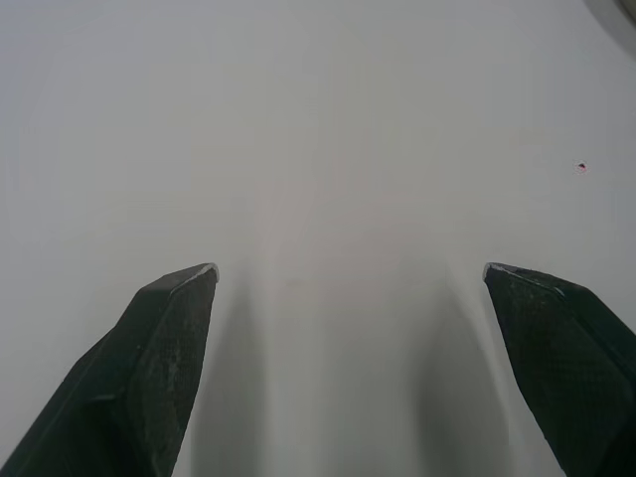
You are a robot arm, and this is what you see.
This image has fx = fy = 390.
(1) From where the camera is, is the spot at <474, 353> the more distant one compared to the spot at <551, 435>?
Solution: Yep
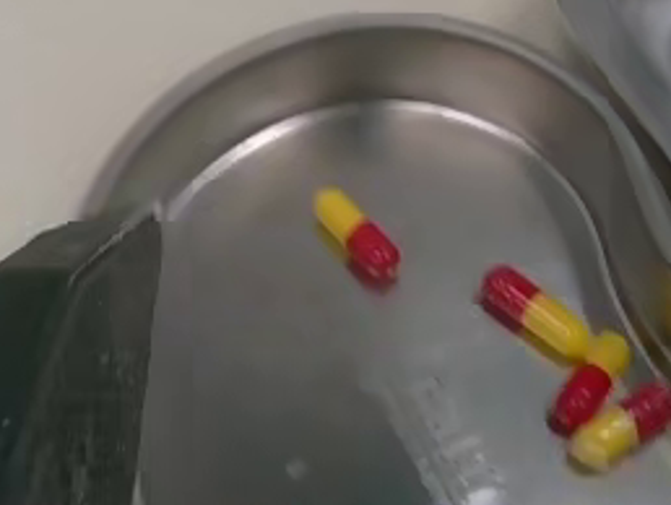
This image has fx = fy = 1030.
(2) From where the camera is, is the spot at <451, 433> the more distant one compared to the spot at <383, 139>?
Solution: Nope
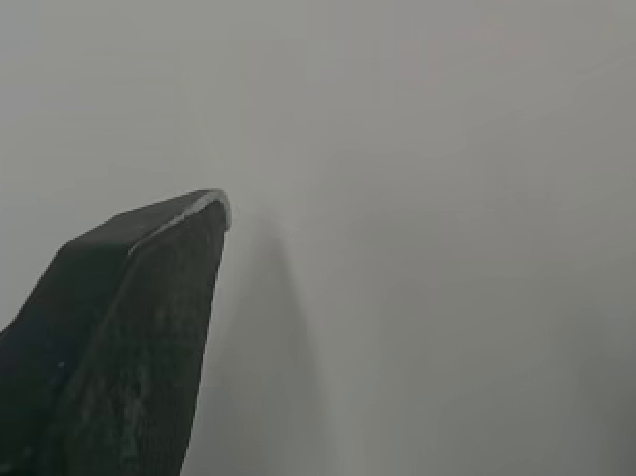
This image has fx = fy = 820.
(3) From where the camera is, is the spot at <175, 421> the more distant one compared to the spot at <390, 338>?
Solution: Nope
